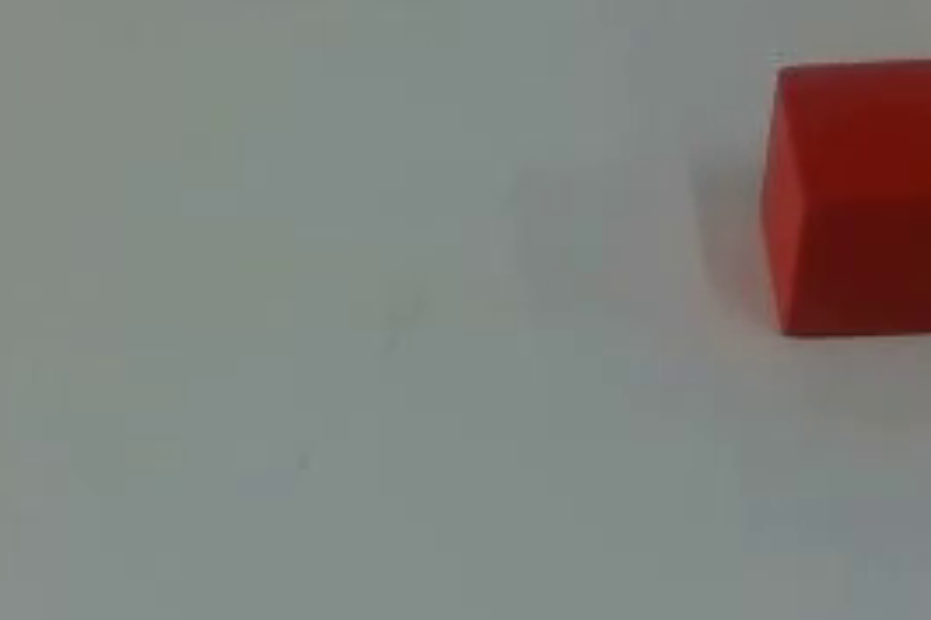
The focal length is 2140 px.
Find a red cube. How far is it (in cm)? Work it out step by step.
Location: (890, 190)
Endpoints: (890, 61), (890, 334)
Apparent size = 334 - 61 = 273 px
Physical size ≈ 6.6 cm
Distance = focal length × physical size / apparent size = 2140 × 6.6 / 273 = 51.7 cm
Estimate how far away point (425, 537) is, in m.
0.504
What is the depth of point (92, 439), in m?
0.531
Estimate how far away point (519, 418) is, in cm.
52.7
